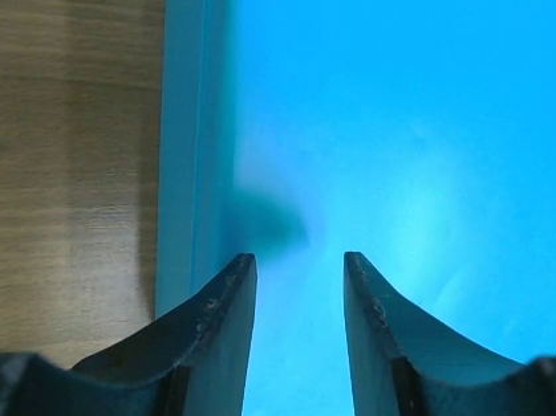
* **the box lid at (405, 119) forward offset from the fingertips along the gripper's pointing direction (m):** 0.045
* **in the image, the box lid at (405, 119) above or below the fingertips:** above
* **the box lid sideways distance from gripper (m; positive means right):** 0.036
